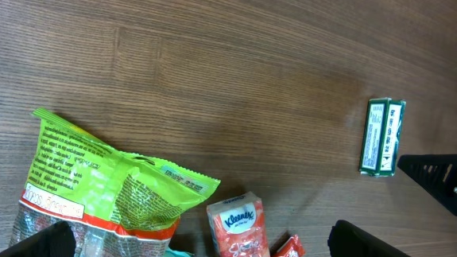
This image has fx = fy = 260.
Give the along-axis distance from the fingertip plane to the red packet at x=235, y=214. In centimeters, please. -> The red packet at x=235, y=214: 11.8cm.
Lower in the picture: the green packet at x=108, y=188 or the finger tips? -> The finger tips are lower in the picture.
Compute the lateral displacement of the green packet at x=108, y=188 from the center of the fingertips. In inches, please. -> Looks like 2.6in to the left.
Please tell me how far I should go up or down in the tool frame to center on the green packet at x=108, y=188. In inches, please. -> Move the gripper 1.4in down.
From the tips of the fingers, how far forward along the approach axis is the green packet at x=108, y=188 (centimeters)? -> 8.0cm in the pointing direction.
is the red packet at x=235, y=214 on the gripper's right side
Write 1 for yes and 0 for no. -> 1
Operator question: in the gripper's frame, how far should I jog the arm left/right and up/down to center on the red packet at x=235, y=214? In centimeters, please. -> The gripper should go 3.1cm to the right and 9.4cm down.
